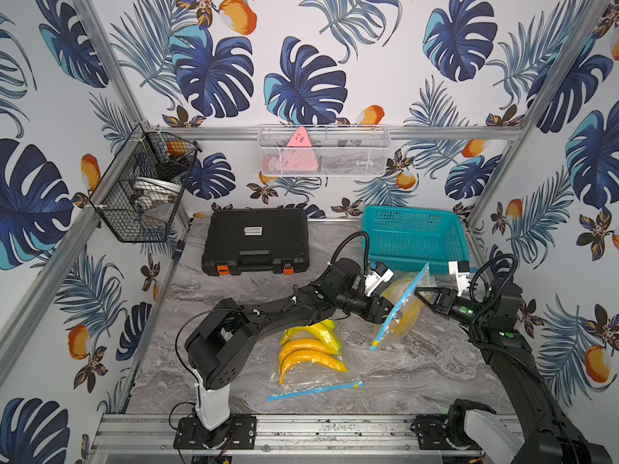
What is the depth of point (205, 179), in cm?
113.1
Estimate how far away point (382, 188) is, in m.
1.156
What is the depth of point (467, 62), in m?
0.811
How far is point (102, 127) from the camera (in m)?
0.790
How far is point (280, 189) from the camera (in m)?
1.170
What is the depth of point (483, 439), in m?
0.583
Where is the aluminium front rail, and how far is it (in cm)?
(276, 433), 77.0 cm
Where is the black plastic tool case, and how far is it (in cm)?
(238, 235), 110.1 cm
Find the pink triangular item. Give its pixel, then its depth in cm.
(299, 152), 93.9 cm
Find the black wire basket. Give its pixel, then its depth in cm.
(137, 201), 85.8 cm
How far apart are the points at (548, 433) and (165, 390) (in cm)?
85.7
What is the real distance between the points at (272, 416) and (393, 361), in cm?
37.2
